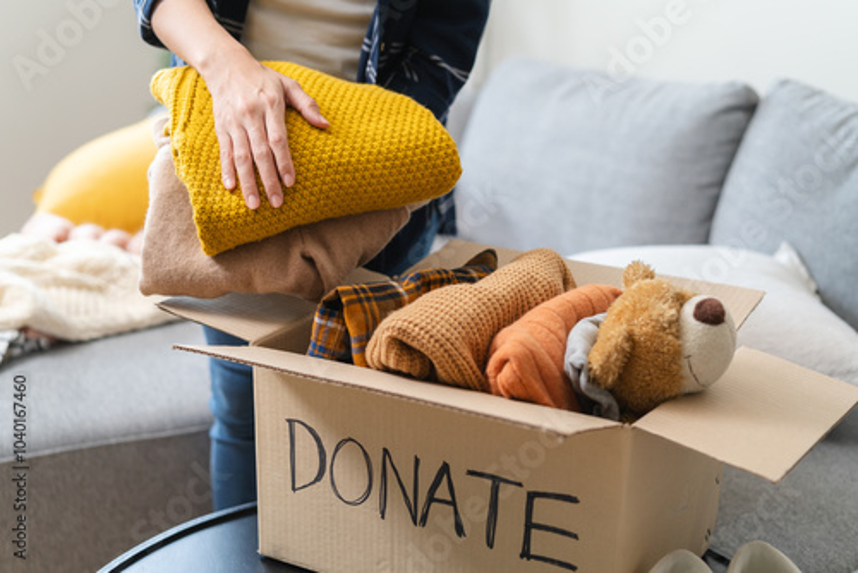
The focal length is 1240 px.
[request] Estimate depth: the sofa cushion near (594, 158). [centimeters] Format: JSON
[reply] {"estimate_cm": 220.6}
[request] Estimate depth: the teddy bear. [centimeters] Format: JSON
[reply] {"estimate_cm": 105.2}
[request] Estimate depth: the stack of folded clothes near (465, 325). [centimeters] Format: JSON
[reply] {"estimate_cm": 108.7}
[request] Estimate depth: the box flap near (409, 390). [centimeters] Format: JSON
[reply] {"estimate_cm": 103.0}
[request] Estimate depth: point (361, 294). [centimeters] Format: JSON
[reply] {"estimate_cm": 116.3}
